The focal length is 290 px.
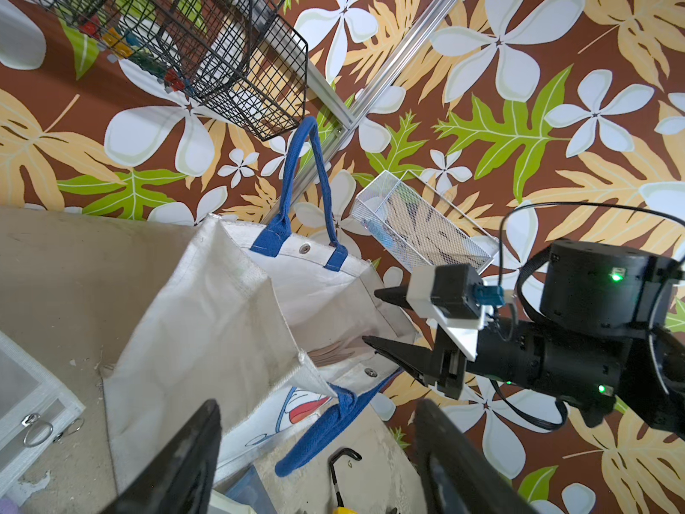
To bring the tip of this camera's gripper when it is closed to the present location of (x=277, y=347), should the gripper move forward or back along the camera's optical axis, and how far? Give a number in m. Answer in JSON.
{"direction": "forward", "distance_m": 0.108}

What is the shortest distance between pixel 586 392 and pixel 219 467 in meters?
0.345

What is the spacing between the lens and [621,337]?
0.761 ft

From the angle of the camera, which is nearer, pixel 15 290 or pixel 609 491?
pixel 15 290

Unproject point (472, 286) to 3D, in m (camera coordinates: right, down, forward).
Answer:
(0.089, 0.019, 0.209)

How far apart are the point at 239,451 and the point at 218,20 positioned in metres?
0.502

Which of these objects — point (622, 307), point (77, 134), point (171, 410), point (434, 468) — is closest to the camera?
point (434, 468)

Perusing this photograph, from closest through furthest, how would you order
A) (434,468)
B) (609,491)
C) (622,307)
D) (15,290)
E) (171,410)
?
(434,468), (622,307), (171,410), (15,290), (609,491)

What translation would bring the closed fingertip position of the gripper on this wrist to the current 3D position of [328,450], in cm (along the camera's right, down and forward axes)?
(-1.8, 24.8, 38.0)

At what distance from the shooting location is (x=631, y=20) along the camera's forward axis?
0.546 m

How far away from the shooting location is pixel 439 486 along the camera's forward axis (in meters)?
0.084

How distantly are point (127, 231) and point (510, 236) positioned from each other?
72.0 cm

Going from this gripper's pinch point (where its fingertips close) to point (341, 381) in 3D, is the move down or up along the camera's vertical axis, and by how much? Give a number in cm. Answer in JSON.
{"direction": "down", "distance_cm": 6.2}

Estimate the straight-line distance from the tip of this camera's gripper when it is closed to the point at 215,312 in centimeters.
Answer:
18.6

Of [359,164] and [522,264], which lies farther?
[359,164]

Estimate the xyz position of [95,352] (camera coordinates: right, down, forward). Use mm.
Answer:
(-285, 103, 308)

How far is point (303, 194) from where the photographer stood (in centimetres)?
81.5

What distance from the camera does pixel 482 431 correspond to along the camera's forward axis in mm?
637

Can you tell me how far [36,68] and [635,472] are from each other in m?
1.033

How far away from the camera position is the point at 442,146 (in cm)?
66.7

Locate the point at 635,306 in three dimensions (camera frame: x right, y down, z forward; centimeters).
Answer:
(20.9, 3.3, 22.6)

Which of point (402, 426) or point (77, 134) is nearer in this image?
point (77, 134)

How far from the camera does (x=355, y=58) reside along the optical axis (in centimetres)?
61.4

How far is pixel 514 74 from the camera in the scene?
0.615 metres

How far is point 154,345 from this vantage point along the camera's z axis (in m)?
0.273

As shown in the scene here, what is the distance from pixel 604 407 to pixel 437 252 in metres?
0.443

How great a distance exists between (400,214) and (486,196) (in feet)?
0.593
